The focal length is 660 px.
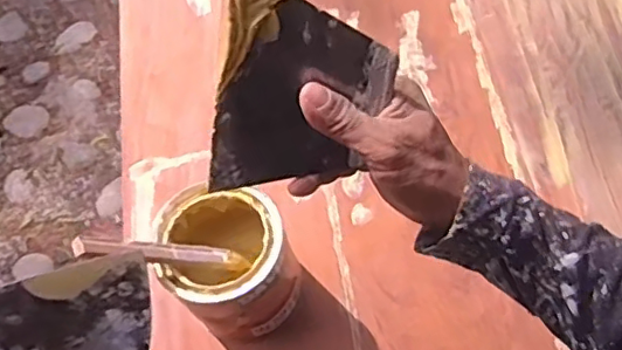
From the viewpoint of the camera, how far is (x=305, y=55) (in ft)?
1.277

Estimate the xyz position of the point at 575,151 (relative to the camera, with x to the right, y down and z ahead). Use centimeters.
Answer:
(30.0, -2.7, 71.7)

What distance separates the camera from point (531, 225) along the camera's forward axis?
395mm

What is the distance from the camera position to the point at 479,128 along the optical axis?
29.33 inches

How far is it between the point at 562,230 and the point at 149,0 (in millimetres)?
656

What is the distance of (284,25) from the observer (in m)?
0.379

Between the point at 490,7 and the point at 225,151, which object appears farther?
the point at 490,7

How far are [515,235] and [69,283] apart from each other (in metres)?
0.259

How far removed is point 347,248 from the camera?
0.695m

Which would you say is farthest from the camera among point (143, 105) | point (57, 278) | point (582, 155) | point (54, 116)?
point (54, 116)

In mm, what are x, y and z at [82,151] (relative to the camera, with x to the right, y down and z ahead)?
(-633, -65, 1999)

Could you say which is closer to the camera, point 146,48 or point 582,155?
point 582,155

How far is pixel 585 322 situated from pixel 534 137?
365 mm

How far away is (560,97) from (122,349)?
0.574 meters

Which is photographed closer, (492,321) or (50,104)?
(492,321)

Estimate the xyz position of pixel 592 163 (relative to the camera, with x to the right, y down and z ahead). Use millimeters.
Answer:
(317, -13, 709)

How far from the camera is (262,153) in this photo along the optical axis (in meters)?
0.425

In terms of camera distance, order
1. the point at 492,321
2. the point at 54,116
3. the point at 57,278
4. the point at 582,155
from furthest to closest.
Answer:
the point at 54,116 → the point at 582,155 → the point at 492,321 → the point at 57,278

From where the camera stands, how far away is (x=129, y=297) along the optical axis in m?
0.397

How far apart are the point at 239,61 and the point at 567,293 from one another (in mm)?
246

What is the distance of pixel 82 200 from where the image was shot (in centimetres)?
192.5

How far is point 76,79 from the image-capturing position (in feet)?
6.953
